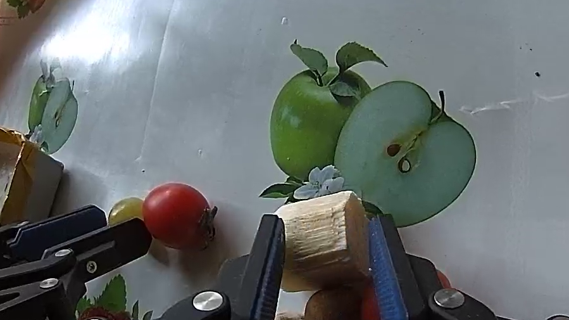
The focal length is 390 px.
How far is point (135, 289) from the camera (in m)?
0.170
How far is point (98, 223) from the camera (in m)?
0.184
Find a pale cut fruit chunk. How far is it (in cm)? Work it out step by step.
Pixel: (325, 229)
Opposite edges: (320, 197), (326, 286)
Apparent span = sqrt((326 - 320)**2 + (286 - 197)**2) = 89 px
Actual span ~ 3.1 cm
Depth = focal length * actual span / apparent span = 390 * 3.1 / 89 = 13.6 cm
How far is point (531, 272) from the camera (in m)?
0.119
